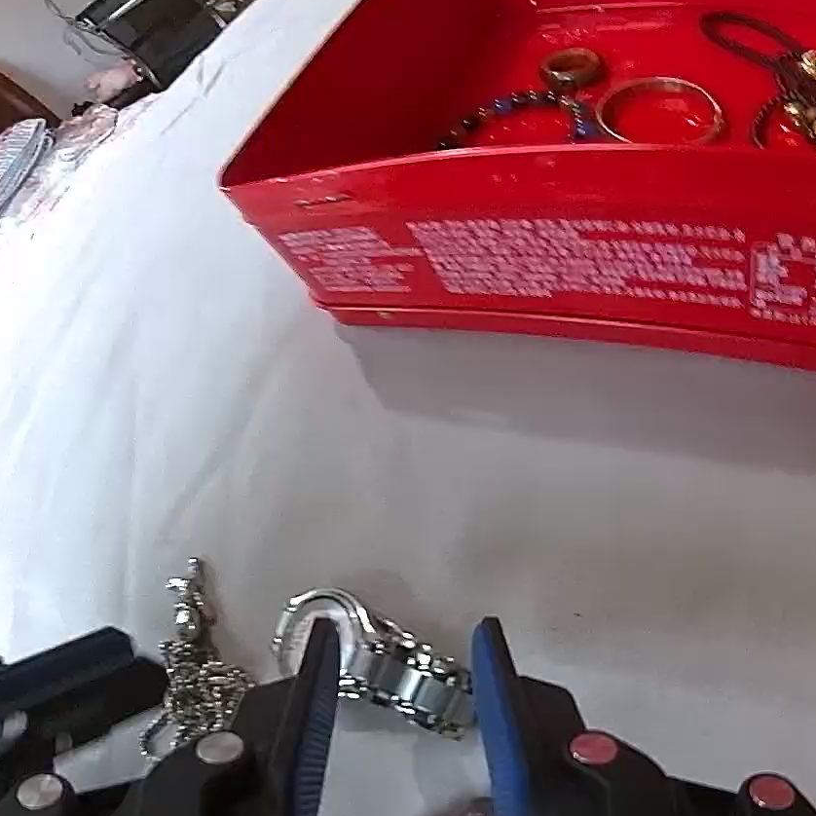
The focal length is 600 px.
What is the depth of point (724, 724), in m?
0.11
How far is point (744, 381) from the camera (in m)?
0.13
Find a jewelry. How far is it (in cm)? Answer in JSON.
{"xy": [389, 669], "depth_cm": 14.1}
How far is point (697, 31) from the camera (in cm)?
19.0
